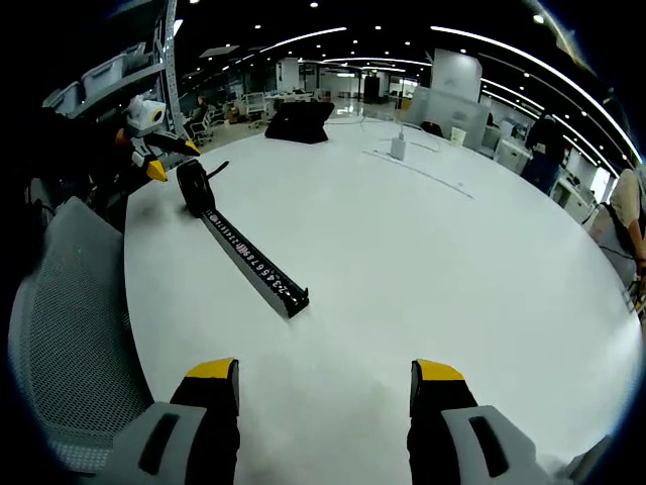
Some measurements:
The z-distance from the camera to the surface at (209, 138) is 3146 mm.
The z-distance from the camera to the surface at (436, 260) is 236 mm.
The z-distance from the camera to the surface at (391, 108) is 4152 mm.
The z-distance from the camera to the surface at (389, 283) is 215 mm.
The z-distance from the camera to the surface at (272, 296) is 203 mm.
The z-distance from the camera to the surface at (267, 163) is 429 mm.
